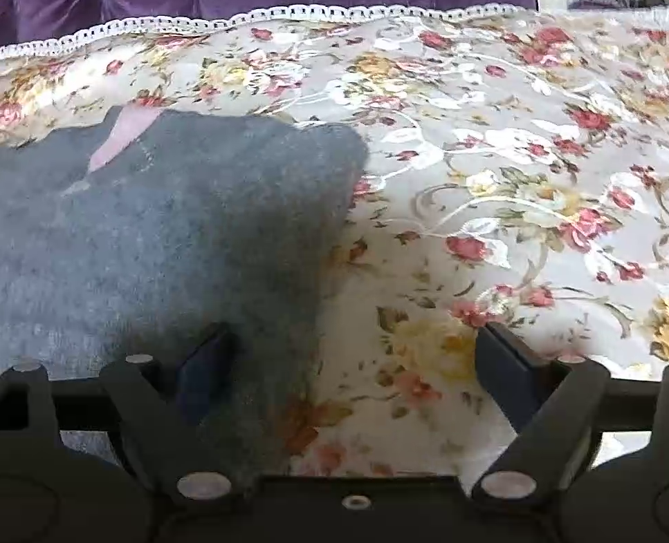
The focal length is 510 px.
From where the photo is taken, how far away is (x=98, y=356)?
141 millimetres

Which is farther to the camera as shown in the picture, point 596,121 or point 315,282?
point 596,121

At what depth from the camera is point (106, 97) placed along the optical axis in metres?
0.28

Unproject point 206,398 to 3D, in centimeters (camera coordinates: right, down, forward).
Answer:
(-3.0, 3.0, 11.7)

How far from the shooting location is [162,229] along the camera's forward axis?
0.18m

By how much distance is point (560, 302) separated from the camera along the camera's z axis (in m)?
0.15

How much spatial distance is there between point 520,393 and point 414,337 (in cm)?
4.9

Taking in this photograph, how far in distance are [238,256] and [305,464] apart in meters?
0.07

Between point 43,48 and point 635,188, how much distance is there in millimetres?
426

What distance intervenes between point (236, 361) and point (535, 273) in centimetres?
10.0

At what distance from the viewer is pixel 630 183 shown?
191mm

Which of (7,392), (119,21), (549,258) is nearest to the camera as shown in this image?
(7,392)

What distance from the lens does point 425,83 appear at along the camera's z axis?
258 millimetres

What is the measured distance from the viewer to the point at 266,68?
0.28 metres

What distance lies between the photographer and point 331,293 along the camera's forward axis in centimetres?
16.5

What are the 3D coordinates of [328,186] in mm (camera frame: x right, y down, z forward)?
(-2, -31, 188)

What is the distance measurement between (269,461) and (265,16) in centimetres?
33.9

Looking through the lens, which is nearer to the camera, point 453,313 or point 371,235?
point 453,313

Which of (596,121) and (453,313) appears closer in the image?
(453,313)

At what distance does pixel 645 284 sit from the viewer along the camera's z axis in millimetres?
156

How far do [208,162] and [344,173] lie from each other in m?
0.06

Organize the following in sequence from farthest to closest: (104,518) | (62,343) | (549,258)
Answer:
1. (549,258)
2. (62,343)
3. (104,518)

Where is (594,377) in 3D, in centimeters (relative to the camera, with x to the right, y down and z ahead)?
(4.7, 2.0, 8.4)
